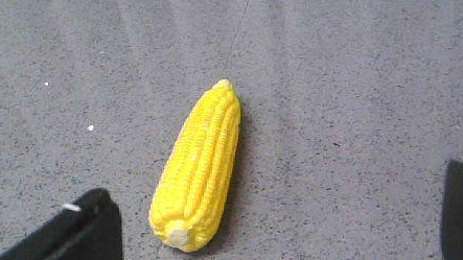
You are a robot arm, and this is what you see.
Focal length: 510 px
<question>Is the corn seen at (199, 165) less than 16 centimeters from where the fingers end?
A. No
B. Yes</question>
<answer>A</answer>
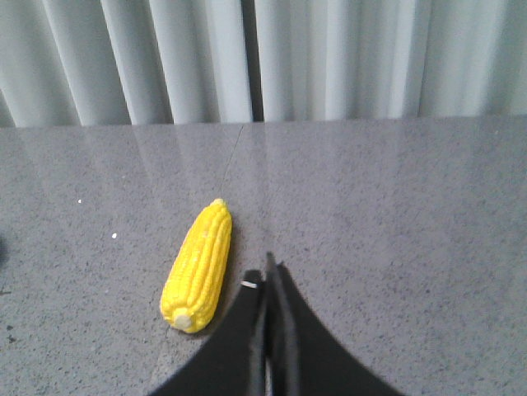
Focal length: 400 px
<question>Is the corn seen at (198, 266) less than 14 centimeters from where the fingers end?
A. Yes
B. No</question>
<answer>B</answer>
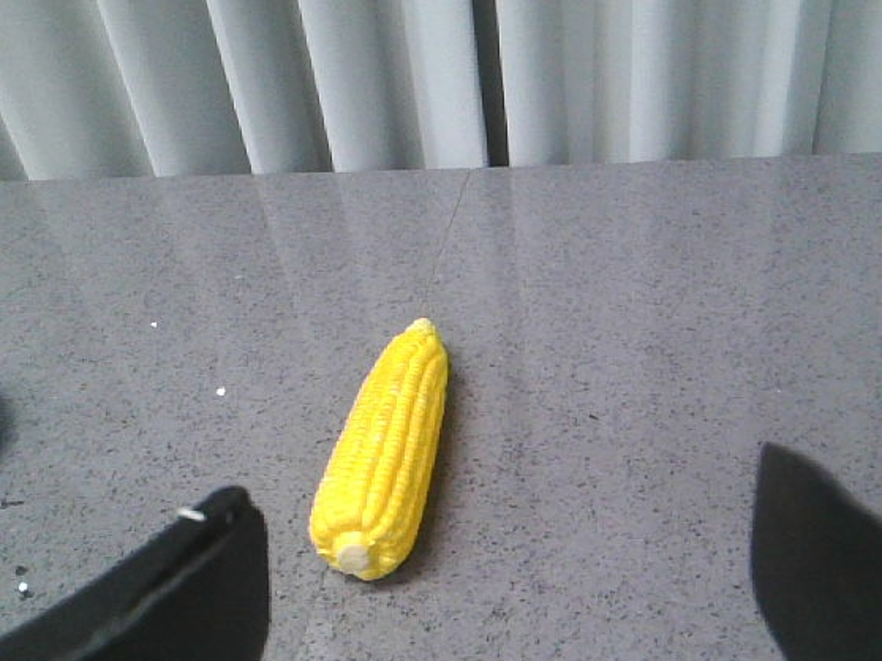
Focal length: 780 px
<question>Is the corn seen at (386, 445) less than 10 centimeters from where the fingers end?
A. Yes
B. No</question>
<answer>B</answer>
